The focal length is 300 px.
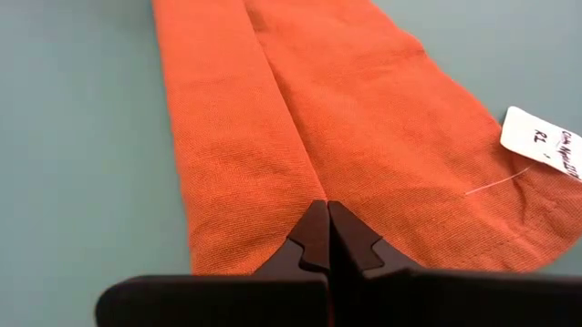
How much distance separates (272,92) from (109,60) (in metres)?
0.116

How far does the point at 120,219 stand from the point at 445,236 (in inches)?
6.00

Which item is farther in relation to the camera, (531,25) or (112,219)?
(531,25)

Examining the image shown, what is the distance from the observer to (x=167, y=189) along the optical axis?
0.148 m

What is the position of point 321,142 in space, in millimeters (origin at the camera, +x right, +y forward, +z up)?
(16, 153, 11)

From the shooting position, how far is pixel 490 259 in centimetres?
12.8

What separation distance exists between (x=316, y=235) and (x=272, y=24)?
16.1 centimetres

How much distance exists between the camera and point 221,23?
0.582 ft

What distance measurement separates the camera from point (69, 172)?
0.150 m

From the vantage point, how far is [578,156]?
0.509 ft

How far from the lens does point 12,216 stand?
0.138 meters

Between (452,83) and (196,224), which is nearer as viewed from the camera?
(196,224)

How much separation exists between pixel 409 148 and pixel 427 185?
0.024 meters

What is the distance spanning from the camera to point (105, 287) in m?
0.127

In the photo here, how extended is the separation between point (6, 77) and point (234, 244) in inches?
7.17

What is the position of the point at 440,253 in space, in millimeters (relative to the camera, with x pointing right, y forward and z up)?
(66, 129, -40)

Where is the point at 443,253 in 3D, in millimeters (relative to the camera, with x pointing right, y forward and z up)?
(68, 129, -40)

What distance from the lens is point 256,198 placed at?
122mm

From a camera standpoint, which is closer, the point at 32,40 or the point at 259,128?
the point at 259,128

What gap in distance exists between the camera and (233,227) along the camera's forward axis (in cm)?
11.7

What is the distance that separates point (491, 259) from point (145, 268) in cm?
15.5
